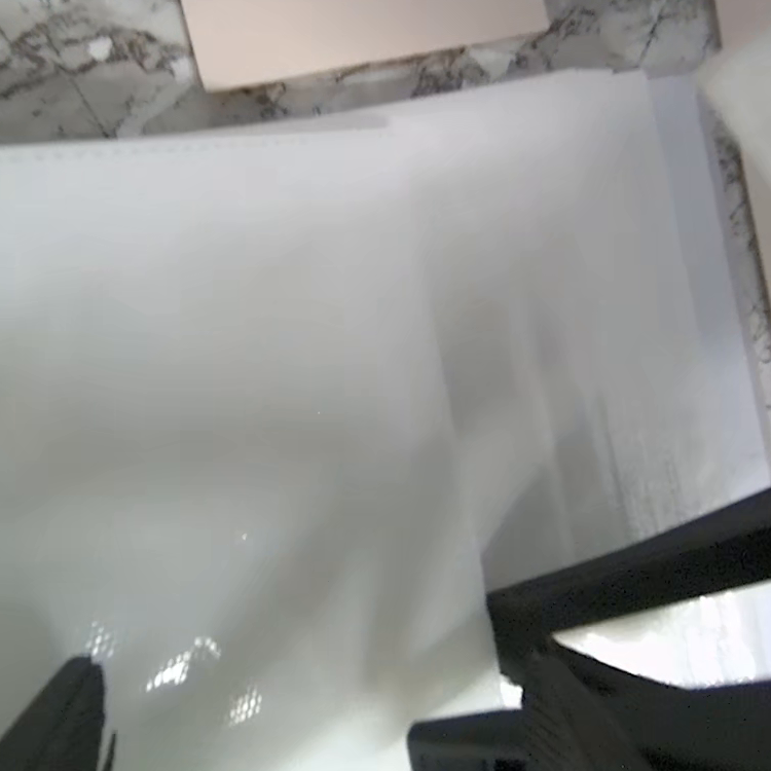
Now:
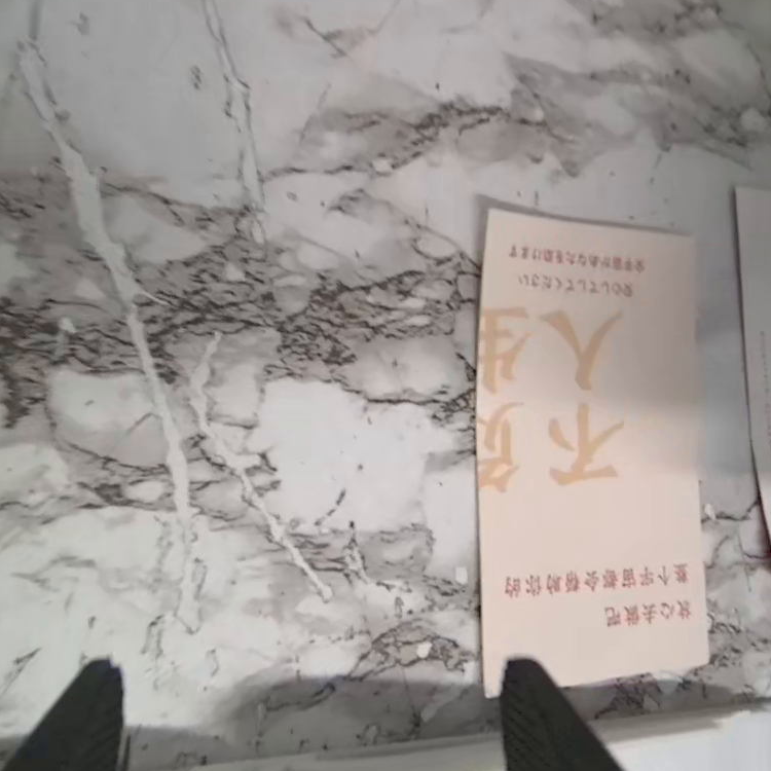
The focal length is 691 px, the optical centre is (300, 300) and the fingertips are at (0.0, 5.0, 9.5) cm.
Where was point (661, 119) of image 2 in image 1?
out of view
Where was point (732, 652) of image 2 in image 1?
[583, 15]
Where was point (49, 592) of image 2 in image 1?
out of view
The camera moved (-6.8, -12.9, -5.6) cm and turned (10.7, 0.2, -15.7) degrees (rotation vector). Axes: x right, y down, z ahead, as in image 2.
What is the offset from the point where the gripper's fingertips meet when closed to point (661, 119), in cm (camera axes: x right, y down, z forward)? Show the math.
Same point in image 1: out of view, so can't triangulate
Depth ≈ 26.1 cm
Right of the camera ≈ 13.6 cm
Down from the camera ≈ -6.4 cm
From the fingertips = (right, down, depth) - fingertips = (13.6, -6.4, 26.1) - (0.0, 5.0, 9.5) = (13.6, -11.4, 16.6) cm
Between the fingers? no
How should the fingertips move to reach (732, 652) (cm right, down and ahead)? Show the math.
Same point in image 1: (583, 15)
Lens distortion: small, but non-square pixels can throw off triangulation
Depth ≈ 24.3 cm
Right of the camera ≈ 15.2 cm
Down from the camera ≈ 11.6 cm
From the fingertips = (right, down, depth) - fingertips = (15.2, 11.6, 24.3) - (0.0, 5.0, 9.5) = (15.2, 6.6, 14.8) cm
Between the fingers? no
